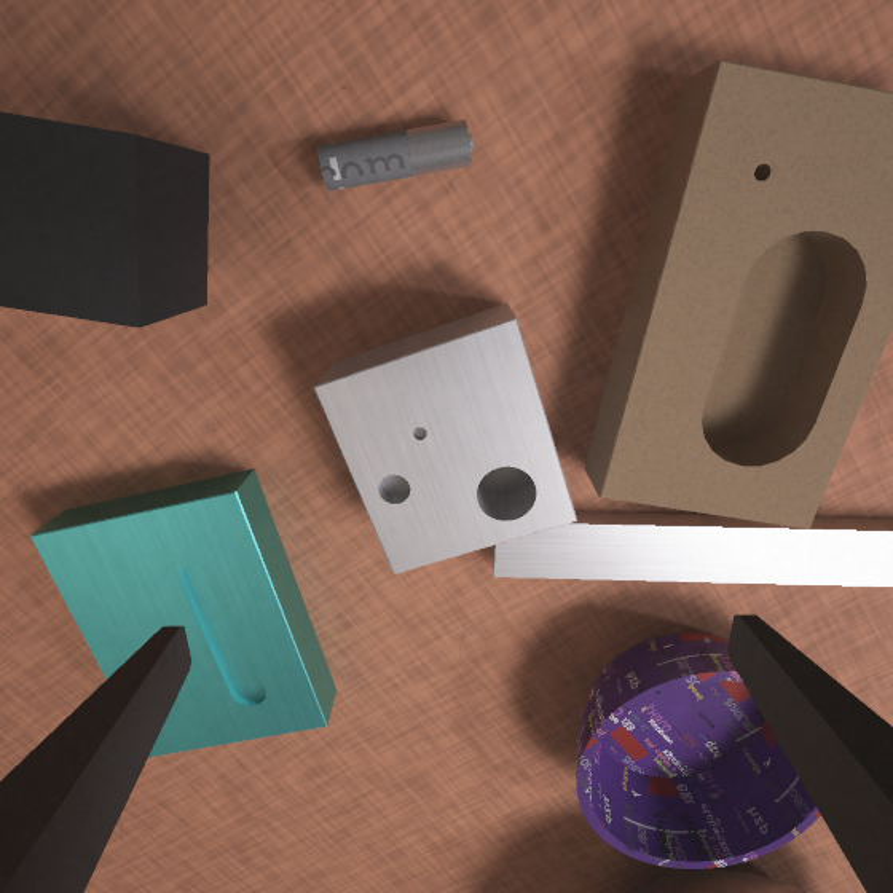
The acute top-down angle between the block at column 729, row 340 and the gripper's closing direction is 80°.
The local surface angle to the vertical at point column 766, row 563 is 90°.
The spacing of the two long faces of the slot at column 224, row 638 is 0.015 m.
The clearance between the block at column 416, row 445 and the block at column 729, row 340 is 0.010 m.
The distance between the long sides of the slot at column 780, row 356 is 0.040 m.
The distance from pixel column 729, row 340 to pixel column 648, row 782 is 0.221 m.
